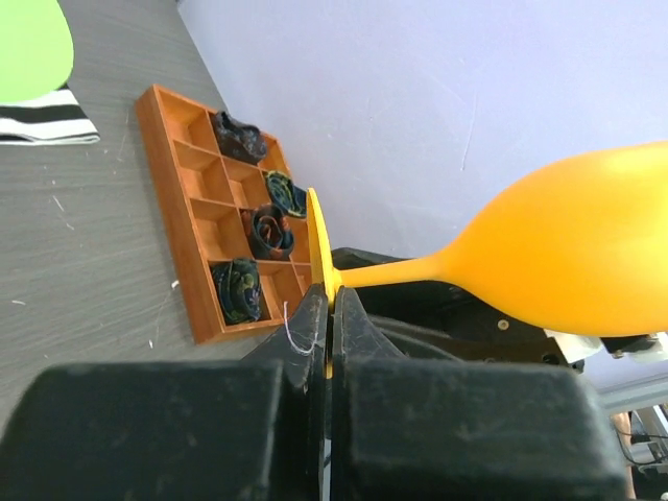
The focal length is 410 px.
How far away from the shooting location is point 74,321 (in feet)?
1.226

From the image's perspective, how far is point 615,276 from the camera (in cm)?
13.9

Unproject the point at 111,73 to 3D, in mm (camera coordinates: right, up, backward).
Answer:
(-302, 243, -549)

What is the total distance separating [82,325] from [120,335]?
37 mm

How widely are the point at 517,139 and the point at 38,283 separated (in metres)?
0.635

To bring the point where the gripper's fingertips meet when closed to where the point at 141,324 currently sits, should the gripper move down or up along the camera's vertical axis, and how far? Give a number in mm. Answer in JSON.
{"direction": "down", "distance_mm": 58}

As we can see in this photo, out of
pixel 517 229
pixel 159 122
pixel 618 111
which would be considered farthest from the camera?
pixel 618 111

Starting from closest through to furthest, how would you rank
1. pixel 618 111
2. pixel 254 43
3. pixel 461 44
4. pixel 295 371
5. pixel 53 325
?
pixel 295 371
pixel 53 325
pixel 618 111
pixel 461 44
pixel 254 43

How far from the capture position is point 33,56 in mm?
118

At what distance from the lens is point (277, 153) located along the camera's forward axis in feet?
2.457

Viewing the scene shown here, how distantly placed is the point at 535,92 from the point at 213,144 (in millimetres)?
481

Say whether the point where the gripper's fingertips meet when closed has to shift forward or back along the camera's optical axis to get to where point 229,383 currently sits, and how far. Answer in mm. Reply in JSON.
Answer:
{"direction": "back", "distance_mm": 116}

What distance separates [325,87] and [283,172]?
0.176m

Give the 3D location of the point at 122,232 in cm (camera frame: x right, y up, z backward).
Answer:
(-23.7, 2.3, -45.6)

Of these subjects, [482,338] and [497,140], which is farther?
[497,140]

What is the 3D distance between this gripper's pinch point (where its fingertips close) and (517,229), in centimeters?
7.6

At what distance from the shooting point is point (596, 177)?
0.483 feet

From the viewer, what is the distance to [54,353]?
34.9 cm

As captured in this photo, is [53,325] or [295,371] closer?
[295,371]

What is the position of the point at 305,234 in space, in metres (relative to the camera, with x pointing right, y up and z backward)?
(-0.050, 0.031, -0.711)

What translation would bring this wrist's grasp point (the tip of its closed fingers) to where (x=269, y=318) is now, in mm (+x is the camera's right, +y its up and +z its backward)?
(-80, -69, -377)

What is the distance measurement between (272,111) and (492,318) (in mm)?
667

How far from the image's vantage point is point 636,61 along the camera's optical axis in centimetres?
54.6

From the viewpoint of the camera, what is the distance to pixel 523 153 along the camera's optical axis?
0.621 m

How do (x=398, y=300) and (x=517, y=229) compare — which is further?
(x=398, y=300)

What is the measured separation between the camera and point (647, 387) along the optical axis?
59.5cm

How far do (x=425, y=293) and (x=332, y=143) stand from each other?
0.568 meters
